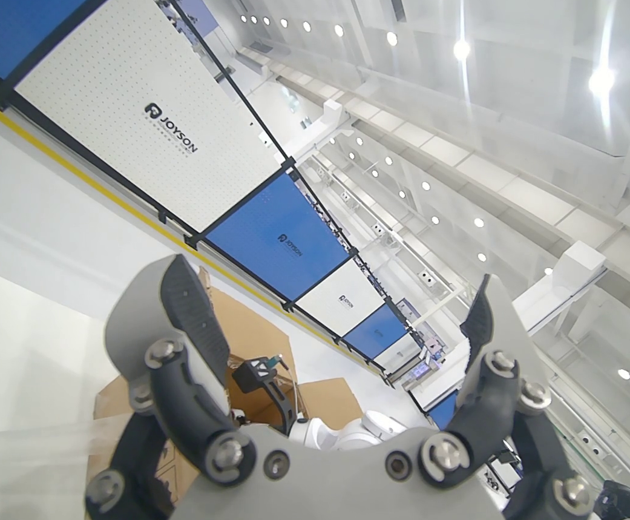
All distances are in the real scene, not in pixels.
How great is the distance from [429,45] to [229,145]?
8418mm

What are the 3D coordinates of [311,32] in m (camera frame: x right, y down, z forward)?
(-0.141, -7.881, 9.839)

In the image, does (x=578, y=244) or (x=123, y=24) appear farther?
(x=578, y=244)

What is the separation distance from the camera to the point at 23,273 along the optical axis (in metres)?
1.178

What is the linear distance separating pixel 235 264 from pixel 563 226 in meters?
8.396

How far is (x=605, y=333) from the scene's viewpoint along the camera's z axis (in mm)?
7473

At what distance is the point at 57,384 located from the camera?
15.40 inches

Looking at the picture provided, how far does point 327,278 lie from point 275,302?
29.15 inches

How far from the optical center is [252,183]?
260.2 cm

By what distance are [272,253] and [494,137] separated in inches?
333.71

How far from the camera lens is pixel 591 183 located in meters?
7.060

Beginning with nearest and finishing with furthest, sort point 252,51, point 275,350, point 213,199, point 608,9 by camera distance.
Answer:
point 275,350 → point 213,199 → point 608,9 → point 252,51

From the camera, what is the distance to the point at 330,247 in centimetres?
348.6

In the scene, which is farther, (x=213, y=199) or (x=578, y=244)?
(x=578, y=244)

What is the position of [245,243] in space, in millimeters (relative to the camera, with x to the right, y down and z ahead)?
(-693, -171, 2959)

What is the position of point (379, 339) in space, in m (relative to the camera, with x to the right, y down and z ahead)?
(1.256, 1.551, 5.560)

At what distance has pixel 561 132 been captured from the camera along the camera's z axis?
6.993 m

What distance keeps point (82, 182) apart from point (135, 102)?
24.56 inches

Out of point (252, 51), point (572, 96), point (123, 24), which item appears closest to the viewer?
point (123, 24)

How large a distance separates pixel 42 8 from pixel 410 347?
7.077 metres

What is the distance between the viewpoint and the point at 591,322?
25.341ft

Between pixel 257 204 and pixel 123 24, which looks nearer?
pixel 123 24

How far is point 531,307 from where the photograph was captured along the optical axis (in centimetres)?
714.9
